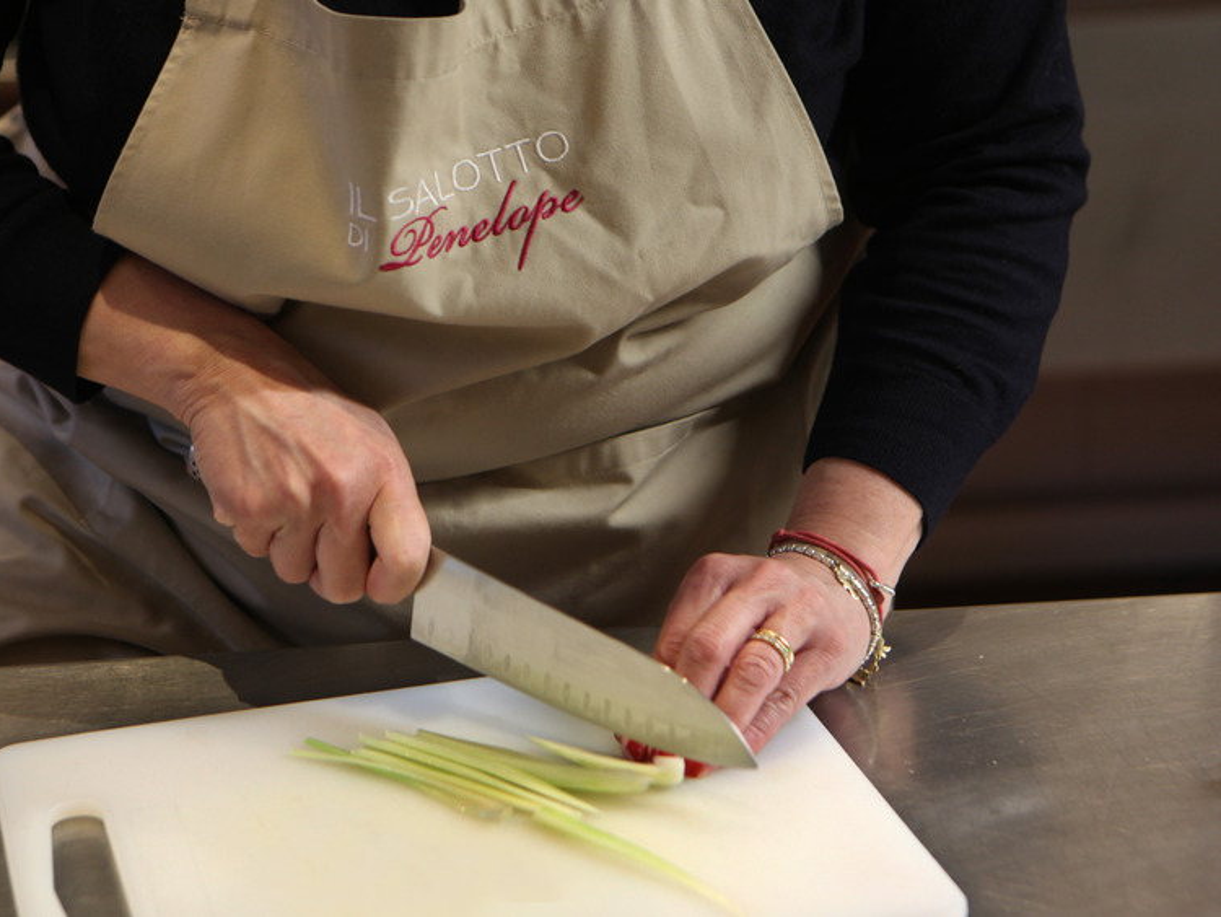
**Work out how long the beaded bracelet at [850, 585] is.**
67 mm

